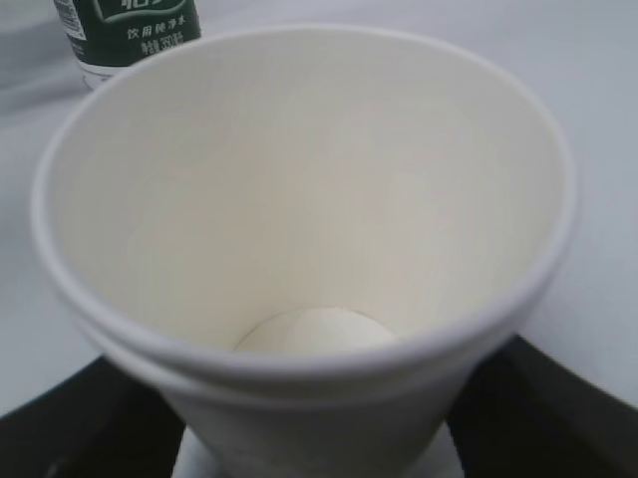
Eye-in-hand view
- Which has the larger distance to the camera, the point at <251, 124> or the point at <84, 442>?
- Between the point at <251, 124> and the point at <84, 442>, the one lying at greater depth is the point at <251, 124>.
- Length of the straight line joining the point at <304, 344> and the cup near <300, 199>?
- Measured point to point, the point at <304, 344> and the cup near <300, 199> are 1.7 inches apart.
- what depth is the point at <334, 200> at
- From the viewpoint of this photo, the point at <334, 200> is 4.9 inches away.
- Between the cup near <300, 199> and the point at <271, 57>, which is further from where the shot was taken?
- Between the point at <271, 57> and the cup near <300, 199>, the more distant from the lens is the cup near <300, 199>.
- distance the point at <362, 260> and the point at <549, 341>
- The distance separating the point at <362, 260> and the point at <549, 341> is roughly 2.2 inches.
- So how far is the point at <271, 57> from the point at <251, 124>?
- distance from the point at <271, 57> to the point at <251, 124> is roughly 0.6 inches
